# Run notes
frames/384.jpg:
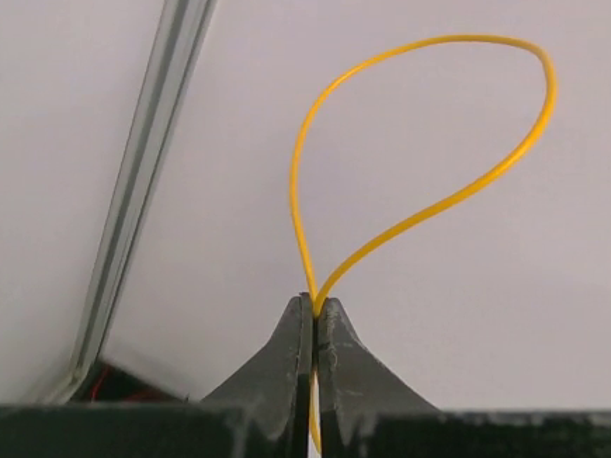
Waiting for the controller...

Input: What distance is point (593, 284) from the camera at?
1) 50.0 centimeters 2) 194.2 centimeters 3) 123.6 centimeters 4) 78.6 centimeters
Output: 1)
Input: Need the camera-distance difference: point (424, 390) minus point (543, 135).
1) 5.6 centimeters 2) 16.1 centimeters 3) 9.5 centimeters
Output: 2)
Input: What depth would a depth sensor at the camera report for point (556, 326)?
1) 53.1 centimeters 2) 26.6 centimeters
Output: 1)
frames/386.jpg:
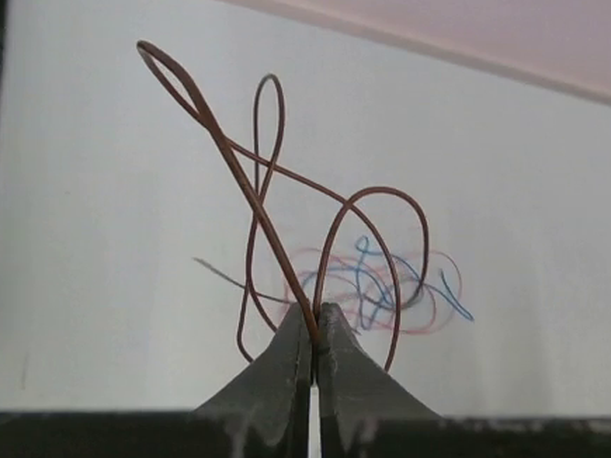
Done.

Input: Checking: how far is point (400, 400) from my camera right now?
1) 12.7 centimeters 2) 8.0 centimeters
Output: 2)
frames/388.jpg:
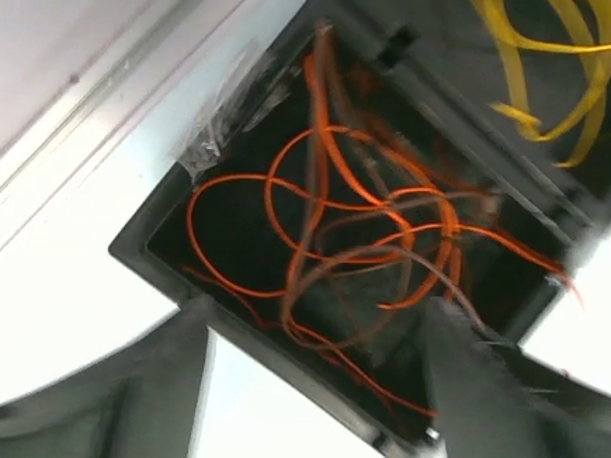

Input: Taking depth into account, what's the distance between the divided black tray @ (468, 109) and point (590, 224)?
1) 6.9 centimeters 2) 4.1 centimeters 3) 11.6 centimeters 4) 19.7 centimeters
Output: 1)
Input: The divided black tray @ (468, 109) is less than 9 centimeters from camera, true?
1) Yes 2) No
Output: 2)
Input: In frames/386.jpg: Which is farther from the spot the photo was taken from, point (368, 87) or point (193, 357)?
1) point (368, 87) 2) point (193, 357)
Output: 1)
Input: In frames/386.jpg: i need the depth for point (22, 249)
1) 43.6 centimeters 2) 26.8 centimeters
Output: 1)
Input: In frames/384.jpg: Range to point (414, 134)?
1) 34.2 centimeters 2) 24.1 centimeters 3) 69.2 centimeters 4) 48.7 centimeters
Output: 4)
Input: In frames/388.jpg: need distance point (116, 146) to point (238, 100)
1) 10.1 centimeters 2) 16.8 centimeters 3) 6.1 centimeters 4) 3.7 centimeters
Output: 1)
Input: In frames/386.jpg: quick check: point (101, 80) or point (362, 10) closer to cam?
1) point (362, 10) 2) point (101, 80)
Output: 2)
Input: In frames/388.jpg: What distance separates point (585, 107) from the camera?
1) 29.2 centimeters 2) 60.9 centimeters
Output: 1)
